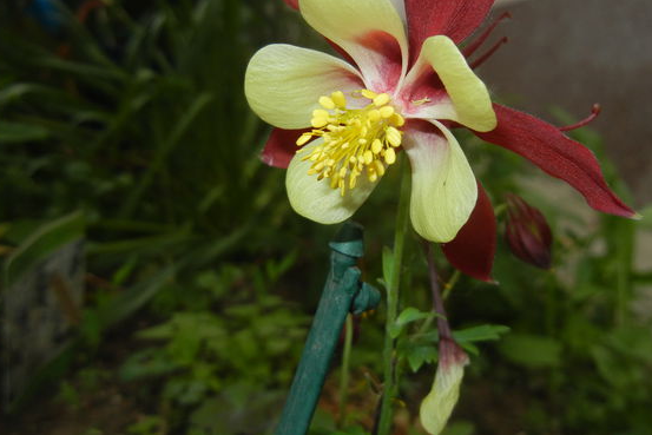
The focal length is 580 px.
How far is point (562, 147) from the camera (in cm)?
10.5
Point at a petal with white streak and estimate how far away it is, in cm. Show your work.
Pixel: (438, 180)
Opposite edges: (428, 122), (448, 241)
Apparent span = √((448 − 428)² + (241 − 122)²) = 121 px
True span ≈ 2.3 cm
Distance from the camera = focal length × true span / apparent span = 580 × 2.3 / 121 = 11.0 cm
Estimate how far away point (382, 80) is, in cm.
13.1
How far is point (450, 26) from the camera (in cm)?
11.4
